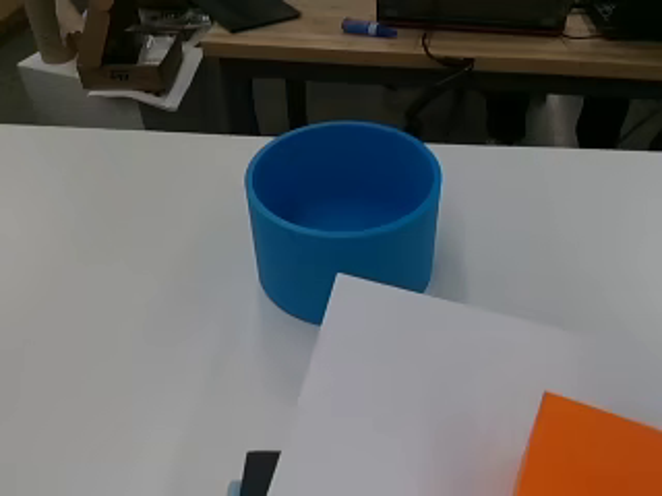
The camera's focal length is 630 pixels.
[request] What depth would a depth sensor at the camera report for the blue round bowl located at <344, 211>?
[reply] around 0.638 meters
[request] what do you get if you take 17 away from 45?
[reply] 45 minus 17 is 28.
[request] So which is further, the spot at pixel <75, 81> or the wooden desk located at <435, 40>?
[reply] the spot at pixel <75, 81>
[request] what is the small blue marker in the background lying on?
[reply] on the wooden desk
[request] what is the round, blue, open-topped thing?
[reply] it's a plain blue bowl with straight sides.
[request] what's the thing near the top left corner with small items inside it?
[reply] it's an open brown cardboard box.
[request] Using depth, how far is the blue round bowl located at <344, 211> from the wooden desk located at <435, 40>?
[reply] around 0.737 meters
